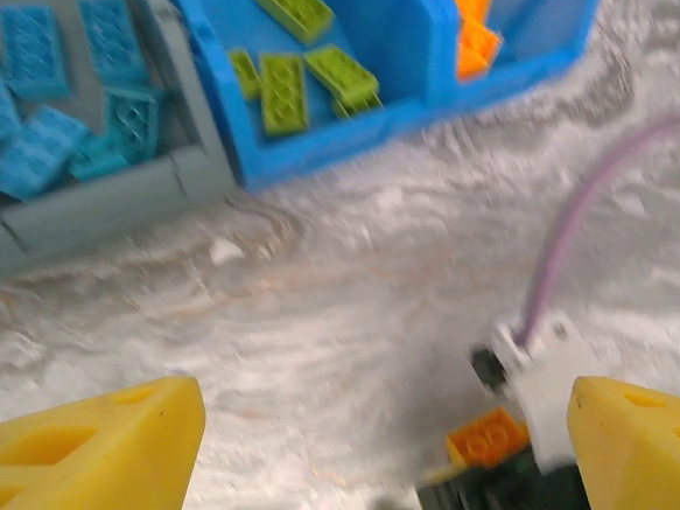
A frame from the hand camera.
Toward which side of the picture must the blue brick near (35, 61) be pushed to come into line with the gripper?
Right
Horizontally in the image, is the blue brick near (35, 61) on the left or the right of the lime green brick near (338, 71)?
Left
